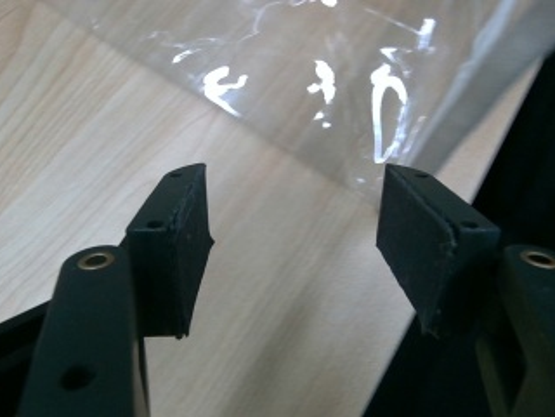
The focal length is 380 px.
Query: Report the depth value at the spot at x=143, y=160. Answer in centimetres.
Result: About 17.8 centimeters.
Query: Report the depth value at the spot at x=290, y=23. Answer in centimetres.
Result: About 20.8 centimeters.
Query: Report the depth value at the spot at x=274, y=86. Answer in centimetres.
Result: About 19.3 centimeters.
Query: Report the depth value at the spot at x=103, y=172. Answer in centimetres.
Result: About 17.6 centimeters.
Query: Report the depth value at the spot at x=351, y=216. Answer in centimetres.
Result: About 16.9 centimeters.
